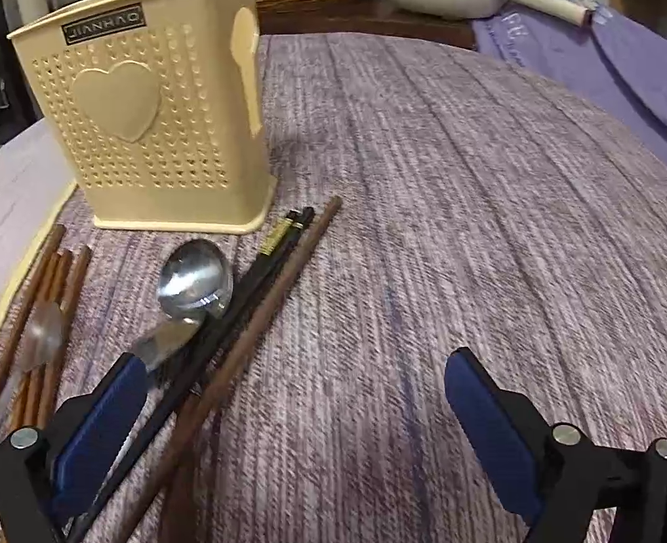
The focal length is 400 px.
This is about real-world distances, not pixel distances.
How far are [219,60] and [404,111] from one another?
23.0 centimetres

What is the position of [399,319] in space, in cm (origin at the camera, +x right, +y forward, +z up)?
(3.3, 19.9, -2.4)

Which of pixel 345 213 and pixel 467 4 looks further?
pixel 467 4

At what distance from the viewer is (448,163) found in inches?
11.41

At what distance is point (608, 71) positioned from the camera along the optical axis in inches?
19.60

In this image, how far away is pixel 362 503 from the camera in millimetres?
138

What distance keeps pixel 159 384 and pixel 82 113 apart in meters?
0.16

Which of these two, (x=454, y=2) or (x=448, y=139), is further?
(x=454, y=2)

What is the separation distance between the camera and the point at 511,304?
20.1 centimetres

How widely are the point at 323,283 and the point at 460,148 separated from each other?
0.18 m

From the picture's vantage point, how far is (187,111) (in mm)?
184

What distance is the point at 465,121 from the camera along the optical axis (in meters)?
0.34

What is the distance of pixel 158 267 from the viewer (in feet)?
0.74

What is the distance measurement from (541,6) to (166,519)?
801 millimetres

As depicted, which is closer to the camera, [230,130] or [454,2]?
[230,130]

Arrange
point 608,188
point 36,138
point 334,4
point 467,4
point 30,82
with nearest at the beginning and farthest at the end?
point 30,82
point 608,188
point 36,138
point 467,4
point 334,4

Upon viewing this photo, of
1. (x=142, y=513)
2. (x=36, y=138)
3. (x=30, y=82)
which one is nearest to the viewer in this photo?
(x=142, y=513)

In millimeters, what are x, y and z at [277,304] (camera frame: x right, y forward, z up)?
(-28, 203, -17)

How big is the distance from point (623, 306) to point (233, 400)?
22.0 centimetres

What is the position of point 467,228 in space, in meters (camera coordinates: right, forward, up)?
(0.084, 0.242, 0.025)

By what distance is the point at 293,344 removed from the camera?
191 millimetres

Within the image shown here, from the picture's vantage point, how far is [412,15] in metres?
0.66

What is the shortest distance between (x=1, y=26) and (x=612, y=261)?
3.468 feet
